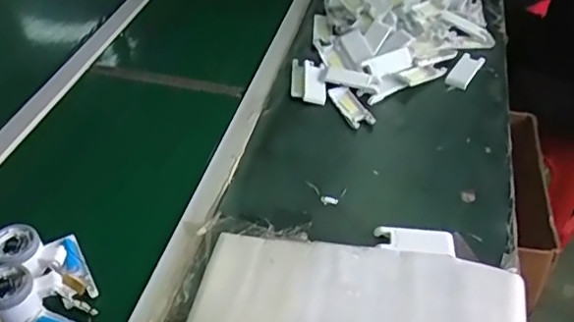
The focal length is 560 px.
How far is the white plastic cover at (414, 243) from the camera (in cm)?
73.2
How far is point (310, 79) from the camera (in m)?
0.975
